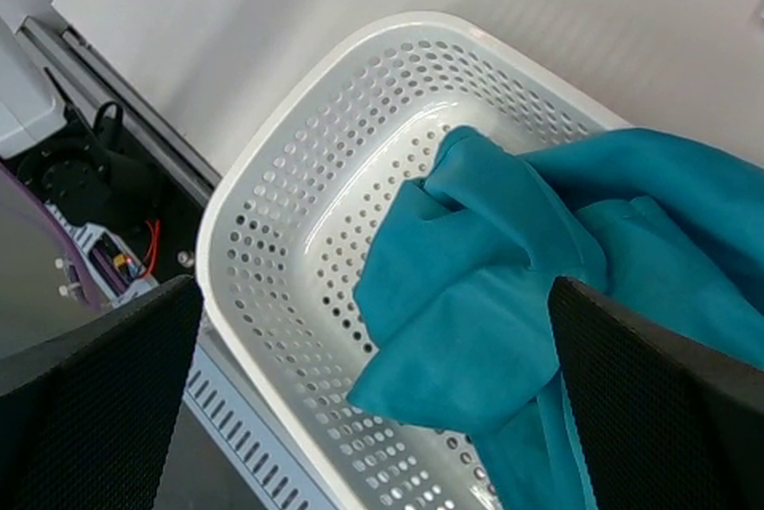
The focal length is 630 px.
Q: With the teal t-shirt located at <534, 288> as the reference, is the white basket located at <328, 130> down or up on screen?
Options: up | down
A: up
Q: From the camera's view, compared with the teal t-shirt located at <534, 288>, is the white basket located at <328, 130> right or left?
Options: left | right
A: left
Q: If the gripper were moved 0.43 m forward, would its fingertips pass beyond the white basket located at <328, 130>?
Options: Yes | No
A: Yes
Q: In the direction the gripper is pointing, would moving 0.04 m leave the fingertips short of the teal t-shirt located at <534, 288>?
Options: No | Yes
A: Yes
